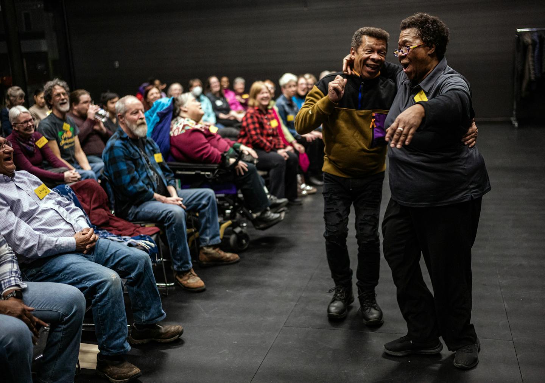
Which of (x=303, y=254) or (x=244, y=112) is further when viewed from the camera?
(x=244, y=112)

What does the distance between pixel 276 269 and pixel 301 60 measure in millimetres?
8238

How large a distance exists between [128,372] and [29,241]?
0.70 m

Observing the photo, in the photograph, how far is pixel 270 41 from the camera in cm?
1131

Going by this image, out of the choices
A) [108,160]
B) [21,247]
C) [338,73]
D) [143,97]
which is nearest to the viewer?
[21,247]

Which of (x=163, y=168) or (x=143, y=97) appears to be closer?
(x=163, y=168)

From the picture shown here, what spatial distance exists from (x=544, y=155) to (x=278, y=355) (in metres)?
6.08

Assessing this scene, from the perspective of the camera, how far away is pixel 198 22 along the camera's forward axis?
453 inches

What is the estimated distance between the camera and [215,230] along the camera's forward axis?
386 cm

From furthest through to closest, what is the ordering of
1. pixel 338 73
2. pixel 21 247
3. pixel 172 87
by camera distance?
1. pixel 172 87
2. pixel 338 73
3. pixel 21 247

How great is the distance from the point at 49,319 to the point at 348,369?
1256mm

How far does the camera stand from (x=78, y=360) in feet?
8.13

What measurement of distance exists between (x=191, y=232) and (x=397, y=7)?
324 inches

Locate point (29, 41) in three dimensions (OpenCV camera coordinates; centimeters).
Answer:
(-371, -229, 813)

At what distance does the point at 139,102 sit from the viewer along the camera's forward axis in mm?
3609

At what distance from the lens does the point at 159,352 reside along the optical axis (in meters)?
2.61

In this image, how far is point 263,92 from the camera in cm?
508

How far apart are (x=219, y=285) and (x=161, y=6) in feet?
31.4

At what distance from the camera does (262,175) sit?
5.13 metres

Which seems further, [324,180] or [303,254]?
[303,254]

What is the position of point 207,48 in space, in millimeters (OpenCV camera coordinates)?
(-1420, -3107, 11586)

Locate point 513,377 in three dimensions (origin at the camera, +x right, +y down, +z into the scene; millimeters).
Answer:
(990, 767, 2193)

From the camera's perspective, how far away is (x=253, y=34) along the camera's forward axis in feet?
37.2
